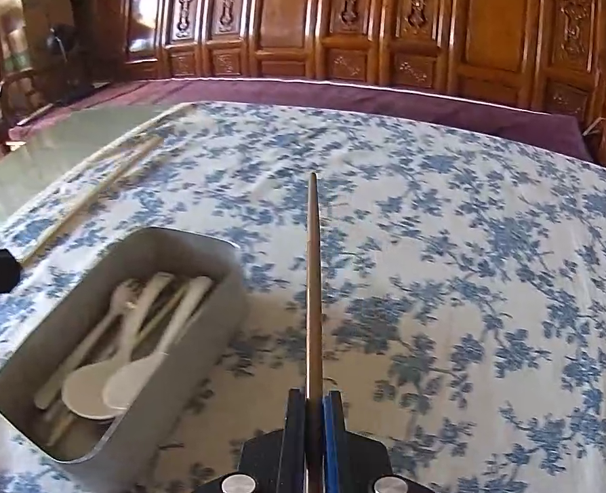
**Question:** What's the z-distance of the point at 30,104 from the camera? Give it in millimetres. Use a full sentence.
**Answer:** The camera sees the point at 30,104 at a depth of 1514 millimeters.

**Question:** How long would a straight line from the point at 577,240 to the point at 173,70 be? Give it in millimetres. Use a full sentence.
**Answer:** The estimated distance from the point at 173,70 to the point at 577,240 is 1660 millimeters.

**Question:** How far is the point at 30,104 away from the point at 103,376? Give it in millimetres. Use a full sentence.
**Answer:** The point at 30,104 and the point at 103,376 are 1816 millimeters apart.

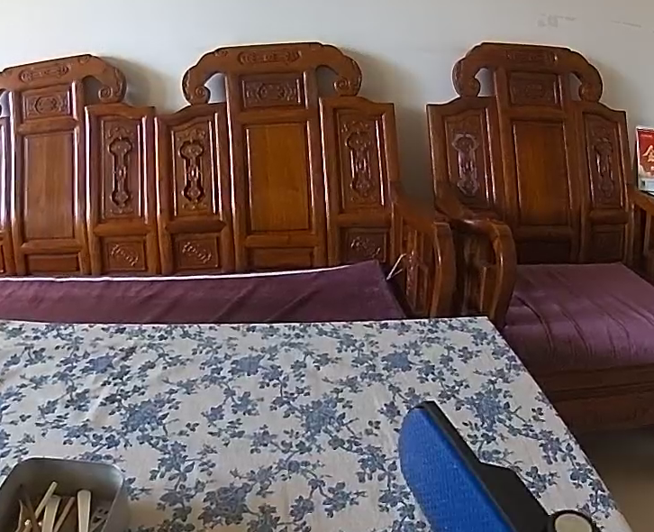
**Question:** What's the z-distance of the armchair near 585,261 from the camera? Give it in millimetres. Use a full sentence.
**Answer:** The camera sees the armchair near 585,261 at a depth of 1621 millimeters.

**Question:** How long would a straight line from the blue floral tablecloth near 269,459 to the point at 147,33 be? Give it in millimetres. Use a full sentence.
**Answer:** The estimated distance from the point at 147,33 to the blue floral tablecloth near 269,459 is 1388 millimeters.

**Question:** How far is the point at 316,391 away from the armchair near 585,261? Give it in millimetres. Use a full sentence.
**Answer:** The point at 316,391 and the armchair near 585,261 are 1215 millimeters apart.

